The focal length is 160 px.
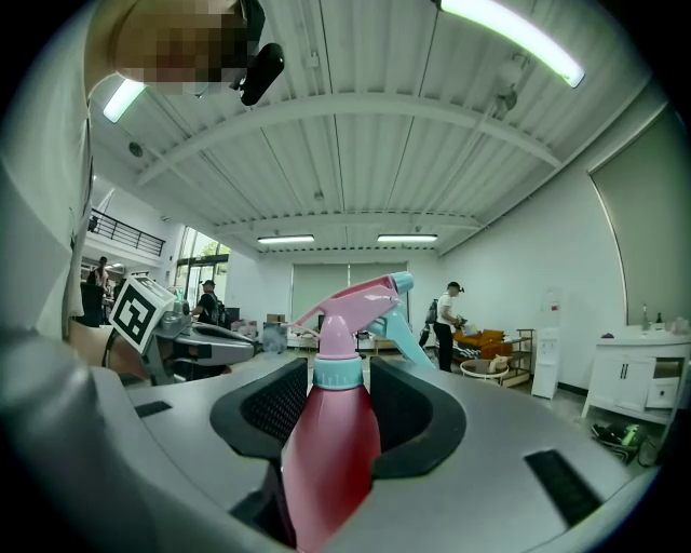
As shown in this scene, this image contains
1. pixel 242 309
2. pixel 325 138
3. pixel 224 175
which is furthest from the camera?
pixel 242 309

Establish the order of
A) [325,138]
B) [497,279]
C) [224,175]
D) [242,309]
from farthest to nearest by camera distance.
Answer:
[242,309]
[497,279]
[224,175]
[325,138]

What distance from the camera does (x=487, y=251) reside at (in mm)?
2467

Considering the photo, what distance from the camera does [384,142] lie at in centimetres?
131.6

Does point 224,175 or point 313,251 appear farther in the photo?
point 313,251

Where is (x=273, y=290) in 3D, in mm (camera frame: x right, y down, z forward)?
(-1979, 378, 4212)

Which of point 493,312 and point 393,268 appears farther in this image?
point 393,268

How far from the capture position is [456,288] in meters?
2.165

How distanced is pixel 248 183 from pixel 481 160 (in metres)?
2.878

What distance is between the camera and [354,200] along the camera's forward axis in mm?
2311

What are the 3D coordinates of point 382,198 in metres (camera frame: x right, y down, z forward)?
(0.535, -1.146, 2.225)

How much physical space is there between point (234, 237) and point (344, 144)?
3.167 m

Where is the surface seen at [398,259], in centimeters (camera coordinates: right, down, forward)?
(142.0, -44.3, 425.4)

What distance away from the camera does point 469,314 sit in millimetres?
2956

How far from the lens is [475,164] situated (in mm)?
1379

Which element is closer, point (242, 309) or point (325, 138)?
point (325, 138)

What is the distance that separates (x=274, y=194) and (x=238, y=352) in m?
2.481

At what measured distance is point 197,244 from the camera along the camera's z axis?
483.2cm

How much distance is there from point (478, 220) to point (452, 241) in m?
0.969

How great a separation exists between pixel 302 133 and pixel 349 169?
2.175 feet

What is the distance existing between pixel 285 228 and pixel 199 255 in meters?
4.667

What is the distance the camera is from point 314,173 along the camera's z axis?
69.25 inches

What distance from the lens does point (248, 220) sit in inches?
106.25
